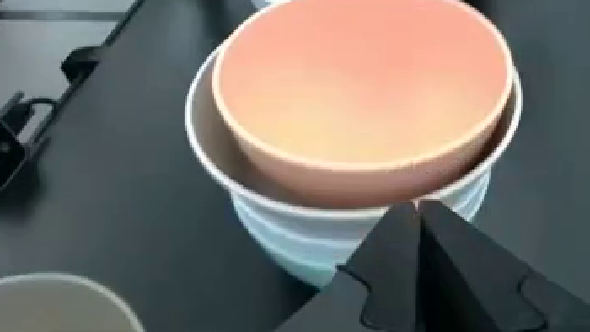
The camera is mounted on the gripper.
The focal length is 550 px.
the coral-pink bowl at x=363, y=91 observed depth - 32.5 cm
the spot at pixel x=81, y=253 vs the spot at pixel x=393, y=0 nearer - the spot at pixel x=393, y=0
depth offset the spot at pixel x=24, y=236 relative to the spot at pixel x=66, y=292 - 12.8 cm
distance from camera to the spot at pixel x=32, y=179 - 45.9 cm
estimated 3D distance, the spot at pixel x=66, y=292 to the coral-pink bowl at x=363, y=91 - 19.1 cm
the spot at pixel x=540, y=164 distance from viewpoint - 37.7 cm
straight-line distance the spot at pixel x=32, y=179 to the spot at pixel x=540, y=164 - 39.2 cm
